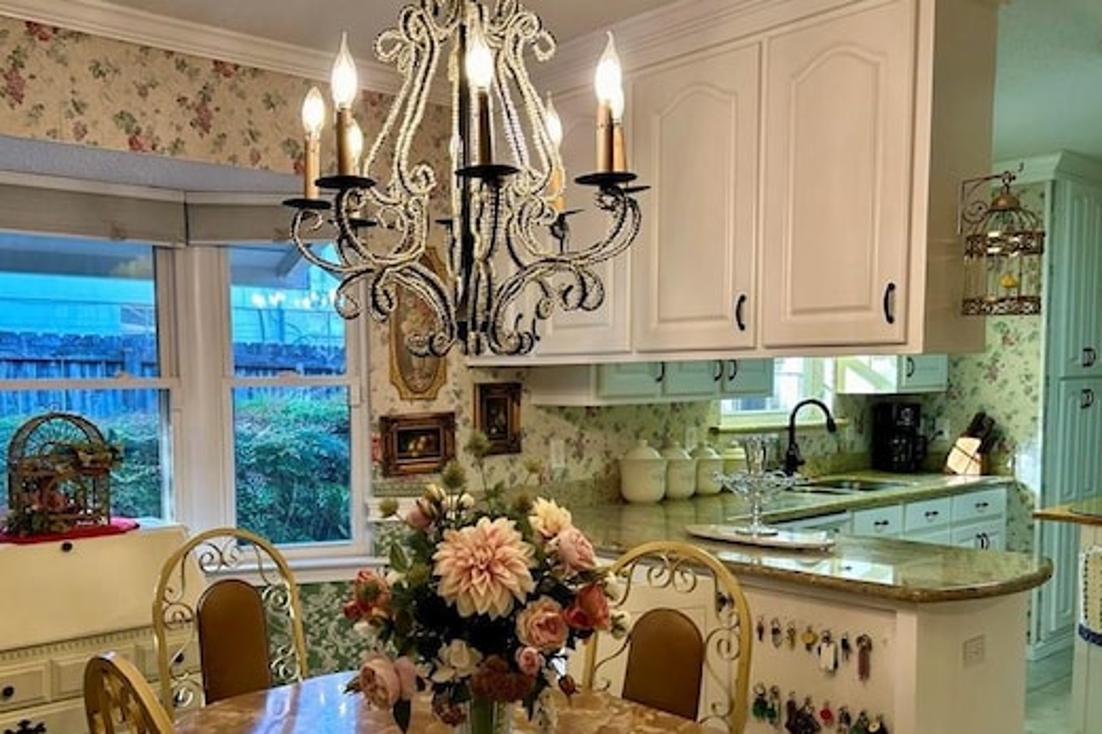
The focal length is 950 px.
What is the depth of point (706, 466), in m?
3.89
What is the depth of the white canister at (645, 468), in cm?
372.9
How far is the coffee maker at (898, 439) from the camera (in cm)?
500.8
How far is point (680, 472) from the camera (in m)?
3.81
